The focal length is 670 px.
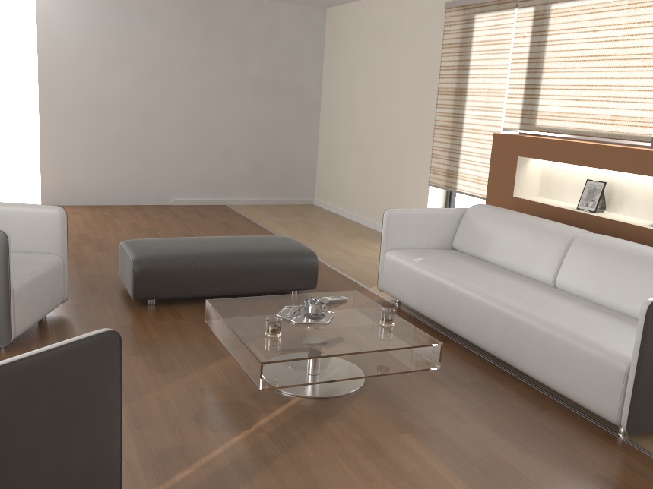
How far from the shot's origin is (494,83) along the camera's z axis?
5585mm

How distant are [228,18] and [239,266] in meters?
4.60

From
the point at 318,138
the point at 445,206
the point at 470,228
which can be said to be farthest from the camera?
the point at 318,138

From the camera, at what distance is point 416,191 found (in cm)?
675

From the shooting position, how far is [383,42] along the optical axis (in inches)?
286

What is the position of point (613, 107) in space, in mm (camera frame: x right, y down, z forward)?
(1903, -909, 4491)

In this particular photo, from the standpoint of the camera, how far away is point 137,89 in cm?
780

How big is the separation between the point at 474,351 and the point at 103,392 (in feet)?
8.04

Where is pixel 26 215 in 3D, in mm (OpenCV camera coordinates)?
(-1778, -174, 3981)

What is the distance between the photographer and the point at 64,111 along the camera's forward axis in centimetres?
752

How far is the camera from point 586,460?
278 centimetres

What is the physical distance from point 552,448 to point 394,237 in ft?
7.11

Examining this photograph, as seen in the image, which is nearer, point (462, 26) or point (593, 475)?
point (593, 475)

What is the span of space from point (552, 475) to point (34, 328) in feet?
9.34

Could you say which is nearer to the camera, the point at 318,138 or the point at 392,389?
the point at 392,389

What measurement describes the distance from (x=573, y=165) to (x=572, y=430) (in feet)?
8.45

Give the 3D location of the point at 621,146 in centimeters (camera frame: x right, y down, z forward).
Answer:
(196, -66, 451)

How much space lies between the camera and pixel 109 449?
211 cm

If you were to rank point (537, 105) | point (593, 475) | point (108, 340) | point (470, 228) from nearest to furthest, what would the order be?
point (108, 340) → point (593, 475) → point (470, 228) → point (537, 105)

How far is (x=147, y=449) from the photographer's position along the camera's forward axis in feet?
8.62

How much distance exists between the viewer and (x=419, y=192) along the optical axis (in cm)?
670

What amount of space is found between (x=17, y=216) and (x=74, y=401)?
239cm

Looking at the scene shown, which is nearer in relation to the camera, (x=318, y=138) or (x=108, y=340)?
(x=108, y=340)
